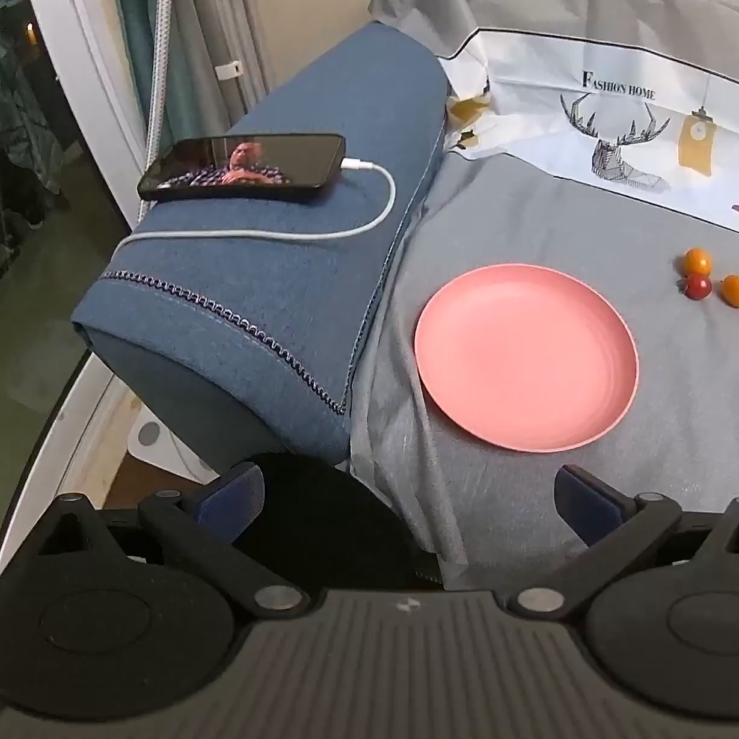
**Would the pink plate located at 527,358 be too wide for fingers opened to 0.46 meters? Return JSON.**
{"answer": false}

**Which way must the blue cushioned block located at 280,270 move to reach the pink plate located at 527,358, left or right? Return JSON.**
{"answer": "right"}

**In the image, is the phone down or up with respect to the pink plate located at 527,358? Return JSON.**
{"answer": "up"}

